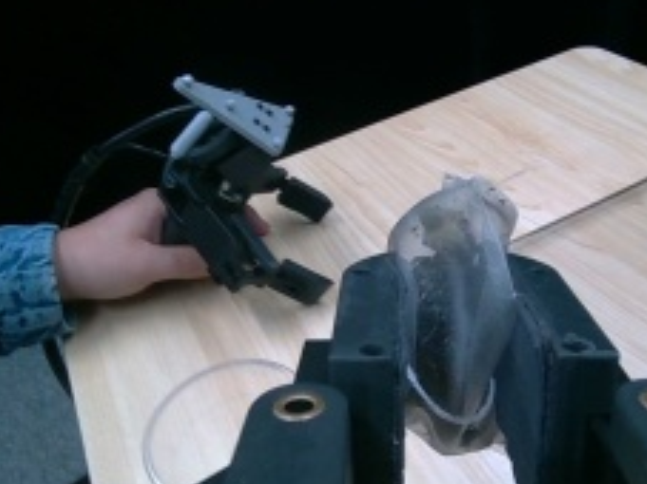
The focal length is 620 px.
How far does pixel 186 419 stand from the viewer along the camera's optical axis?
374 millimetres

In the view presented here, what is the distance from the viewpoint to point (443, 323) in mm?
91

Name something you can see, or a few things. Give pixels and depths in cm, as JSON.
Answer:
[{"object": "grey tea bag", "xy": [451, 303], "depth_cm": 9.1}]

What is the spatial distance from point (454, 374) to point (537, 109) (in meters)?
0.542

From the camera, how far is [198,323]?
1.435 feet

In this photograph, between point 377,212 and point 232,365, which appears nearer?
point 232,365

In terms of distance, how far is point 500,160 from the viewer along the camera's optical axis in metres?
0.525

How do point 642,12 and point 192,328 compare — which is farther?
point 642,12

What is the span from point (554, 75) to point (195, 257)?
0.422 metres

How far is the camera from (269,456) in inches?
2.41

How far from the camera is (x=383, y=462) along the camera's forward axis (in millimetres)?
76

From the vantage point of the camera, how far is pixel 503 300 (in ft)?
0.286

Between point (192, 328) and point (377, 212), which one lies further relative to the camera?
point (377, 212)

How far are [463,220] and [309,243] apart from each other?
1.286ft

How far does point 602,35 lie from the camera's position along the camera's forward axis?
150.3 centimetres

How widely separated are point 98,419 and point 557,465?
363mm

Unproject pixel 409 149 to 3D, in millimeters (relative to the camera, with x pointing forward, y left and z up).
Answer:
(564, -79, 84)

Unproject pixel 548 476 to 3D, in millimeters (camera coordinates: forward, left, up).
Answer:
(75, -29, -30)
